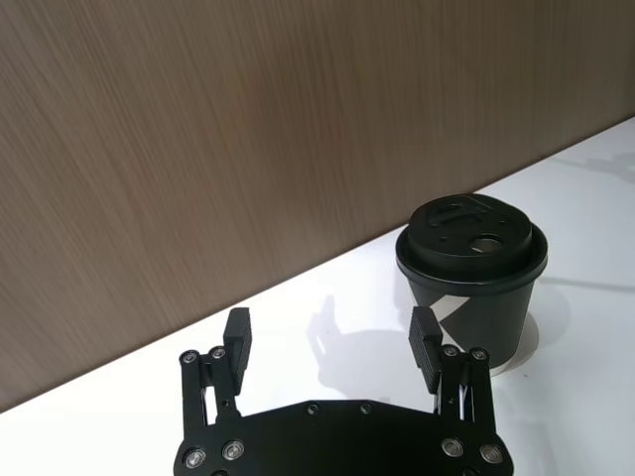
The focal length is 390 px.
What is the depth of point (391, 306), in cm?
35.6
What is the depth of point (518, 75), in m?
0.465
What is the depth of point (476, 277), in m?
0.208
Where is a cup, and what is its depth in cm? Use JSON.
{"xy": [470, 252], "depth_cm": 20.3}
